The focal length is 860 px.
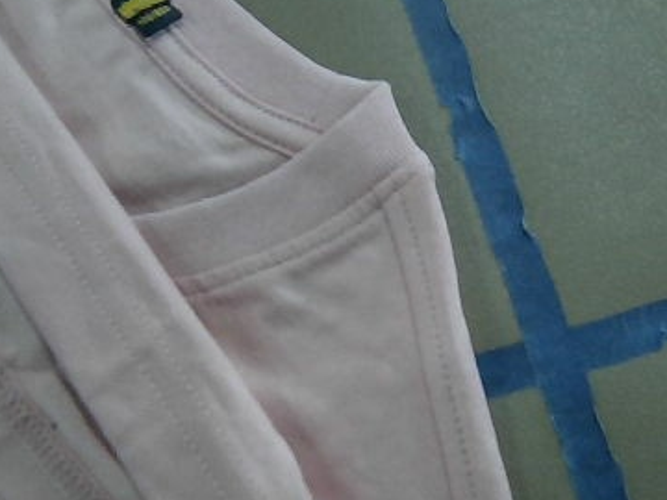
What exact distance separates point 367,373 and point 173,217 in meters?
0.057

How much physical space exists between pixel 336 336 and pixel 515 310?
0.038 metres

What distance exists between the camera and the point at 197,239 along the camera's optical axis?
193 millimetres

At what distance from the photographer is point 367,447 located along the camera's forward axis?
0.171 meters

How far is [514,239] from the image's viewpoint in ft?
0.598

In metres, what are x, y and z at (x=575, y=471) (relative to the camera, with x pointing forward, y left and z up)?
(0.164, -0.047, -0.043)

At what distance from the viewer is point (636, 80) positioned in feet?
0.624

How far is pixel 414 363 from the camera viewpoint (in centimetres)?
17.5

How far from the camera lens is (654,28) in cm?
19.4

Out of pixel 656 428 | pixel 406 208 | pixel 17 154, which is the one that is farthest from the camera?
pixel 17 154

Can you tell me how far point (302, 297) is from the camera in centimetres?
18.5

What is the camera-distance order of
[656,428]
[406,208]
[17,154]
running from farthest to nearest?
[17,154] → [406,208] → [656,428]

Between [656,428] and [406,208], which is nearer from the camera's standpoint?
[656,428]

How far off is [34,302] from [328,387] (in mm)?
69

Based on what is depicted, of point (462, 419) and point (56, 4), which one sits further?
point (56, 4)

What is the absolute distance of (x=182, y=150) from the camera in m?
0.201

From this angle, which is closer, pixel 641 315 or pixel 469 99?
pixel 641 315

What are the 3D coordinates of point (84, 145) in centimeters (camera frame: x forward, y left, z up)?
(20.7, 5.8, 2.4)

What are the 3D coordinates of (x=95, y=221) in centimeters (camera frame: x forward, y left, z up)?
(19.3, 5.2, 0.6)

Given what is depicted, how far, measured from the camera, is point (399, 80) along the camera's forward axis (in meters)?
0.200

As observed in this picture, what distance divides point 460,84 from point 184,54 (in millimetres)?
66

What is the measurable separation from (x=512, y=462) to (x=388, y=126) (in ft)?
0.255

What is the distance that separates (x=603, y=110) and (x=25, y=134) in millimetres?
133
